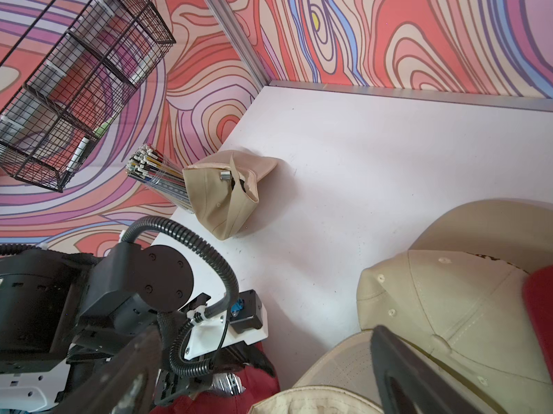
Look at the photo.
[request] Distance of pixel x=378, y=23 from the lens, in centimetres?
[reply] About 41.6 centimetres.
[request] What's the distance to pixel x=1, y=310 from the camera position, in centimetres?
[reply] About 14.7 centimetres.
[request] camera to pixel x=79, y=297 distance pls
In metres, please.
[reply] About 0.184 metres.
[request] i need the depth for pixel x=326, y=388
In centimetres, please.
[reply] About 25.3 centimetres.
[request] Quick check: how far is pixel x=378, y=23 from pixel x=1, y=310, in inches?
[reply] About 22.9 inches.
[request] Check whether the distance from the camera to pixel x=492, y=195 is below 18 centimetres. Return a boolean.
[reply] False
